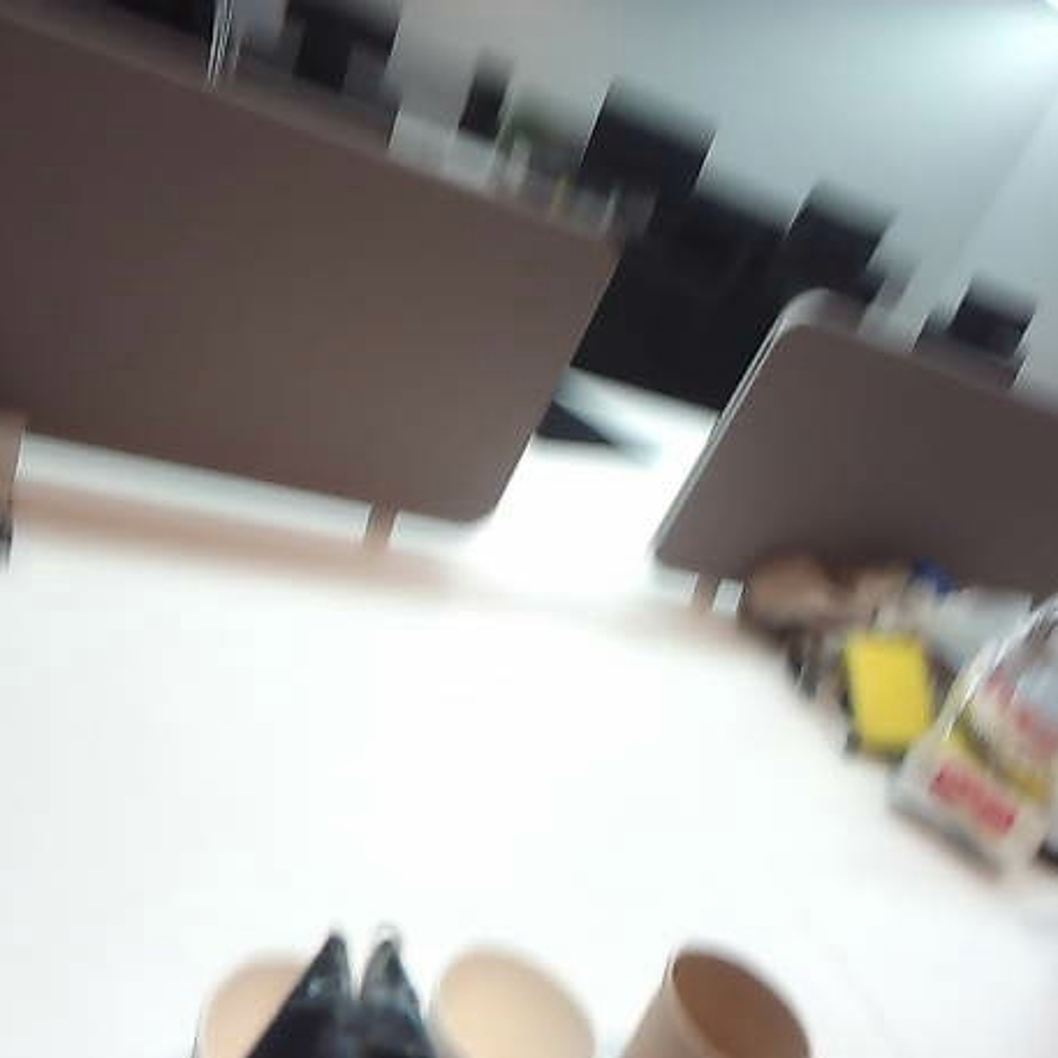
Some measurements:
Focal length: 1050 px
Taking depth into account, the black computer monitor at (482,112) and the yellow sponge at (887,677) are 3.68 meters apart.
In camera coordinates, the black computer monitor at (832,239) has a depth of 3.38 meters.
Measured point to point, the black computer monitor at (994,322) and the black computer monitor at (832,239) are 1.39 meters apart.
